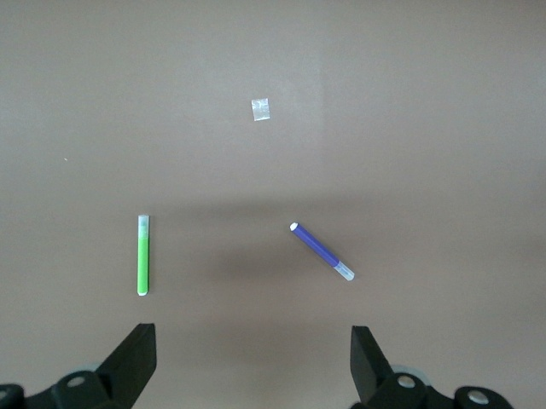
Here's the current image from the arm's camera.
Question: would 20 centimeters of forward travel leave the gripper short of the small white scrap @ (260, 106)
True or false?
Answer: true

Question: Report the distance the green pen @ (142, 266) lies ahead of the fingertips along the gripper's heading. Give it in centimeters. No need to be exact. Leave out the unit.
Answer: 36

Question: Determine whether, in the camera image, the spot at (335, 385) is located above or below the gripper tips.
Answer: below

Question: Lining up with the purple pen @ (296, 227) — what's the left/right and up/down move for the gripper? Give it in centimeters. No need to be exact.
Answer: 4 to the right, then 0 up

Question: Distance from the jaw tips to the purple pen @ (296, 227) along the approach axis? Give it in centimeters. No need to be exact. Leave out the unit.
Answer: 35

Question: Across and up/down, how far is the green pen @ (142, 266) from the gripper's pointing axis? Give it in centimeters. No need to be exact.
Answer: 20 to the left, then 6 down

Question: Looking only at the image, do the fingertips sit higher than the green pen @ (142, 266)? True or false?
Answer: false

